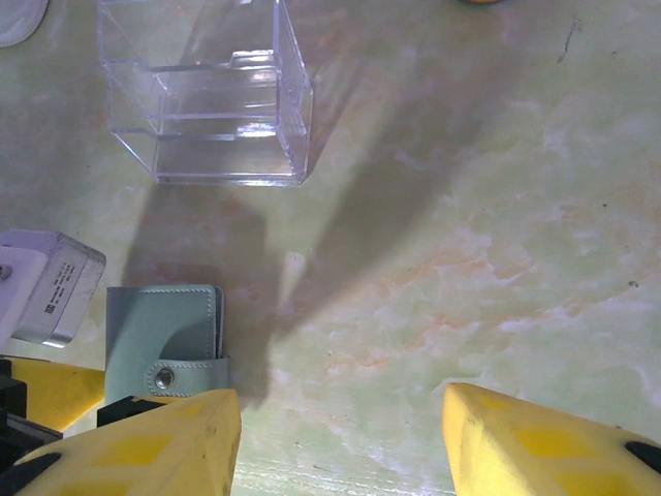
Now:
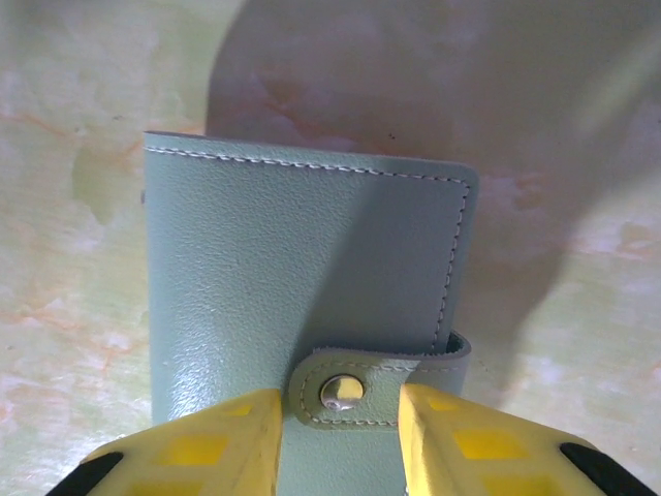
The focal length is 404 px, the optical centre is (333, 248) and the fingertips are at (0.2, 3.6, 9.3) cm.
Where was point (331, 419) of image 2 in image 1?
[161, 392]
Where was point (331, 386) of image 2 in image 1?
[159, 376]
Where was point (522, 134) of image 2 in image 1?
[246, 270]
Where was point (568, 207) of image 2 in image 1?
[270, 296]
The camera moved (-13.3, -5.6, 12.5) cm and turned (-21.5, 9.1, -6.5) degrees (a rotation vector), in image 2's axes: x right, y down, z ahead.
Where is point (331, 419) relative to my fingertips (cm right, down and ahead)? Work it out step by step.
In image 1: (161, 392)
Lens distortion: small
Corrected for the turn = (161, 392) rotated by (21.5, -9.1, 6.5) degrees = (83, 216)
Parallax in x = 83 - 331 = -248 px
Pixels from centre = 83 - 333 = -250 px
Depth = (focal length * move right - pixels from centre * move ahead) / parallax = (404 * (-13.3) - (-250) * 12.5) / (-248) = (-5373.2 - (-3125)) / (-248) = -2248.2 / (-248) = 9.1 cm
Right of the camera = (x - centre x) * depth / focal length = (331 - 333) * 9.1 / 404 = 0.0 cm
Down from the camera = (y - centre y) * depth / focal length = (419 - 248) * 9.1 / 404 = 3.9 cm
Offset = (right, down, depth) - fingertips = (0.0, 3.9, 9.1) - (0.2, 3.6, 9.3) = (-0.2, 0.3, -0.2) cm
Between the fingers? yes
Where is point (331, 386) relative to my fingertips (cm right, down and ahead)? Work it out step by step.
In image 1: (159, 376)
Lens distortion: small
Corrected for the turn = (159, 376) rotated by (21.5, -9.1, 6.5) degrees = (79, 199)
Parallax in x = 79 - 331 = -252 px
Pixels from centre = 79 - 333 = -254 px
Depth = (focal length * move right - pixels from centre * move ahead) / parallax = (404 * (-13.3) - (-254) * 12.5) / (-252) = (-5373.2 - (-3175)) / (-252) = -2198.2 / (-252) = 8.7 cm
Right of the camera = (x - centre x) * depth / focal length = (331 - 333) * 8.7 / 404 = 0.0 cm
Down from the camera = (y - centre y) * depth / focal length = (386 - 248) * 8.7 / 404 = 3.0 cm
Offset = (right, down, depth) - fingertips = (0.0, 3.0, 8.7) - (0.2, 3.6, 9.3) = (-0.2, -0.6, -0.6) cm
Between the fingers? yes
